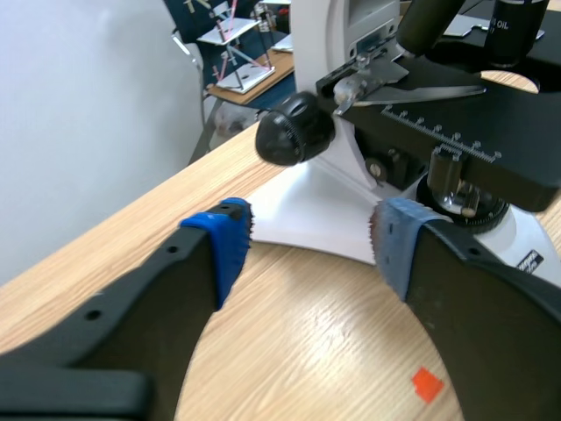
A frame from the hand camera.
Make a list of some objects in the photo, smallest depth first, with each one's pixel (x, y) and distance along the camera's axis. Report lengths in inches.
1. white microscope: [384, 106]; 7.1 in
2. blue chair: [189, 26]; 44.8 in
3. wooden board: [282, 61]; 49.1 in

